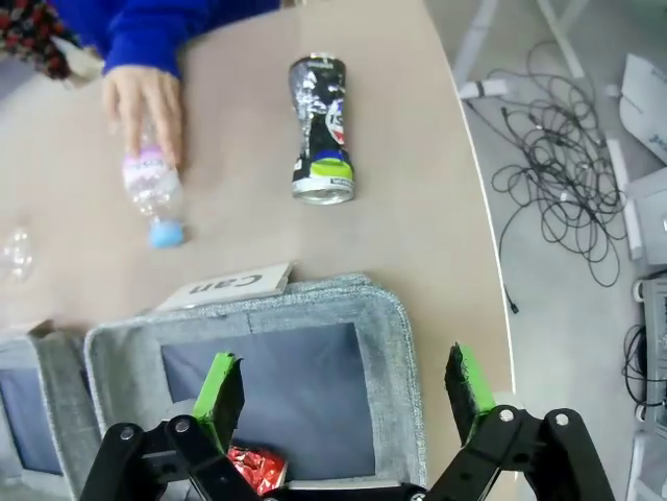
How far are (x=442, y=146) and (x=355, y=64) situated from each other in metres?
0.128

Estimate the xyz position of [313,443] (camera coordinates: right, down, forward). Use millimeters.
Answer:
(-20, 180, 338)

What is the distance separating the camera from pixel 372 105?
360 mm

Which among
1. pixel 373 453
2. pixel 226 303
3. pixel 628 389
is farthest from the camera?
pixel 628 389

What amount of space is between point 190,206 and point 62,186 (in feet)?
0.690

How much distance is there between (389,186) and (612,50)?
1.649 m

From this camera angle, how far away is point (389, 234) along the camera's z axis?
350mm

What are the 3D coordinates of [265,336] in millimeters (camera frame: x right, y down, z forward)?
(-65, 74, 348)

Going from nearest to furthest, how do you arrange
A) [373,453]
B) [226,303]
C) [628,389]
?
[226,303]
[373,453]
[628,389]

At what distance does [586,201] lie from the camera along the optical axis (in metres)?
1.137

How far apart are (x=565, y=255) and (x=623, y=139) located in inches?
22.61

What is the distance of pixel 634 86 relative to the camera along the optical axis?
105.9cm

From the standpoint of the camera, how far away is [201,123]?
38.0 cm

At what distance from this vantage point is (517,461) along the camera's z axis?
8.4cm

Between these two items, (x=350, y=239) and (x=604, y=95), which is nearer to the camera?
(x=350, y=239)

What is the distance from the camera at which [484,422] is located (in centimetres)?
9.0

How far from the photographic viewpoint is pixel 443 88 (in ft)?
1.154

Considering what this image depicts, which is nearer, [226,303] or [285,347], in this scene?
[226,303]

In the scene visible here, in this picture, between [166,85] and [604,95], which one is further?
[604,95]

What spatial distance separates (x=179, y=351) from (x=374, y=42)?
0.385 m

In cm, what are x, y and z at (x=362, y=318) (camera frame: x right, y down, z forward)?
(2.5, 5.5, 33.7)

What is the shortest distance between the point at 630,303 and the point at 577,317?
0.819ft

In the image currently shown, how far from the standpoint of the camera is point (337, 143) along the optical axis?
0.320 m
